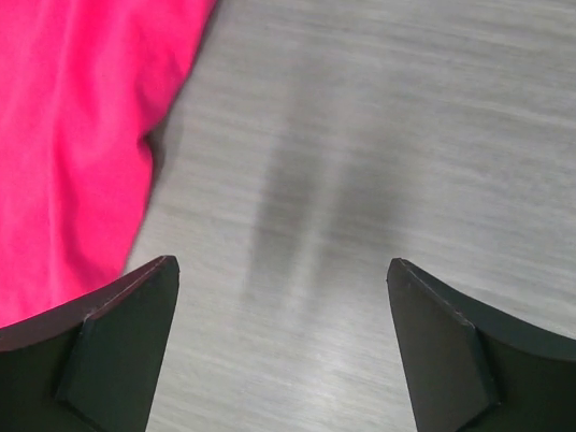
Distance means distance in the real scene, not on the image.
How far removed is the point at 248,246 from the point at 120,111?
0.098 m

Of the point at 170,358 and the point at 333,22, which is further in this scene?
the point at 170,358

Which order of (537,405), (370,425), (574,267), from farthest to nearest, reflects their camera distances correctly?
(370,425) > (574,267) > (537,405)

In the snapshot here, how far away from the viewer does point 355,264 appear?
0.748 feet

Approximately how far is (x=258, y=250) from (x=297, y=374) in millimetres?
74

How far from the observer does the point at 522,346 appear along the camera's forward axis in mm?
73

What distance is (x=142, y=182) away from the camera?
0.752 feet

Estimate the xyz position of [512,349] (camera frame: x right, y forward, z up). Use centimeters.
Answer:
(3.8, 7.0, -2.3)

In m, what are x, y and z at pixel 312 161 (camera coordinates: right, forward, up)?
(0.013, 0.227, 0.029)

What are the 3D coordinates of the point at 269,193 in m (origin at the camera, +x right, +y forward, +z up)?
(-0.010, 0.232, 0.012)

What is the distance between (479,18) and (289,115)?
107 millimetres

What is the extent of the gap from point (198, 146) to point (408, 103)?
0.116 meters

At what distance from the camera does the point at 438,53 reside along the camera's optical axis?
0.700 ft

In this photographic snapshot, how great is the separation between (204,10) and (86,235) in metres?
0.136

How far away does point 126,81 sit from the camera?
21.7 cm

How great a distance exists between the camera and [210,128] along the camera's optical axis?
0.769ft

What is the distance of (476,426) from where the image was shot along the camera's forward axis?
0.080 m

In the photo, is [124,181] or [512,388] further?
[124,181]

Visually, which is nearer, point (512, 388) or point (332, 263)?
point (512, 388)

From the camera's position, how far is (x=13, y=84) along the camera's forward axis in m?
0.242

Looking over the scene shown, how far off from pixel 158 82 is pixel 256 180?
0.073 meters

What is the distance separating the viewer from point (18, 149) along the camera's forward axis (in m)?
0.237

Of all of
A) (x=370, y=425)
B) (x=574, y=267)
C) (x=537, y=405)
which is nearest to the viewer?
(x=537, y=405)
